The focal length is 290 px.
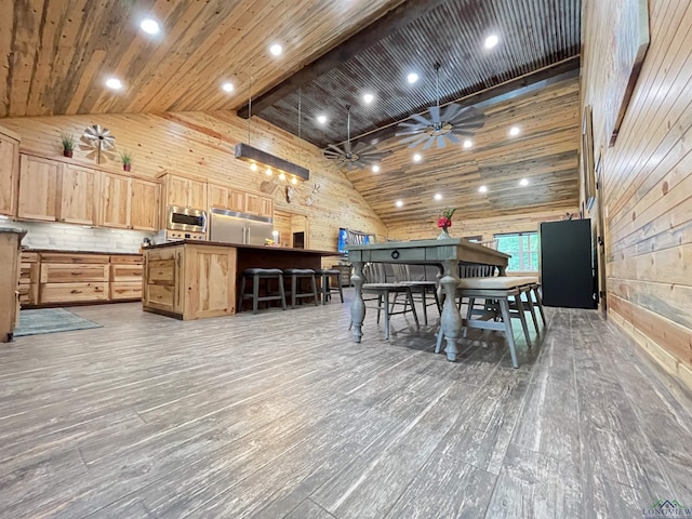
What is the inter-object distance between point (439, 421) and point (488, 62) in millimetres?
6249

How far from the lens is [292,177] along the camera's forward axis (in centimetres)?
524

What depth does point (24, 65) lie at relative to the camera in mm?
3154

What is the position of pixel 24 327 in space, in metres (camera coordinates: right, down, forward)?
(-3.03, 0.64, 2.70)

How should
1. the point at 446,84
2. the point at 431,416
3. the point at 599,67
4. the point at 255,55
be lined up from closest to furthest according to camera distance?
the point at 431,416 < the point at 599,67 < the point at 255,55 < the point at 446,84

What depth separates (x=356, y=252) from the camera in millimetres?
2281

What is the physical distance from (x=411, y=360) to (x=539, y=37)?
5.80 meters

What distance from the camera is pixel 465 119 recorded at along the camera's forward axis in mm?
5039

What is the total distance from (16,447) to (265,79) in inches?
237

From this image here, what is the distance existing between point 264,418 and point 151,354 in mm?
1264

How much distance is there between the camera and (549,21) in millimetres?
4336

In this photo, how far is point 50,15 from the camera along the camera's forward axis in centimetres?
263

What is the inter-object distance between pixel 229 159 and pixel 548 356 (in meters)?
6.91

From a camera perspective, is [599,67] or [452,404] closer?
[452,404]

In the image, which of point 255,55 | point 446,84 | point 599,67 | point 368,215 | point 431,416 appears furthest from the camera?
point 368,215

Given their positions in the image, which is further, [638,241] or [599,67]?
[599,67]

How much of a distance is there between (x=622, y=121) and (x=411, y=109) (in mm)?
5185

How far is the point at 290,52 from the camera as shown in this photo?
15.2ft

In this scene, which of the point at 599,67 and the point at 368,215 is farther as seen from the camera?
the point at 368,215

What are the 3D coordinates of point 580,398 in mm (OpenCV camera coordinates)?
(1022, 607, 1250)

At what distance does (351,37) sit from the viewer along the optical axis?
15.4ft

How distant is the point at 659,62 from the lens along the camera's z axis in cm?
142

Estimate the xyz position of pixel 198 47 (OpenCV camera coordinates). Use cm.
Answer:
(-196, -282, 381)
